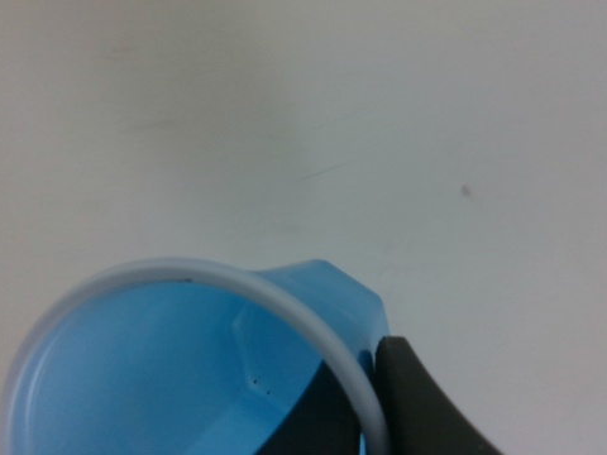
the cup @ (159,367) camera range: 6.3 in.
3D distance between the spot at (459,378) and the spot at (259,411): 3.6 in.
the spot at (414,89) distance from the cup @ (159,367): 5.9 in.
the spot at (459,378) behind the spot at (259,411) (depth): 1.9 in.
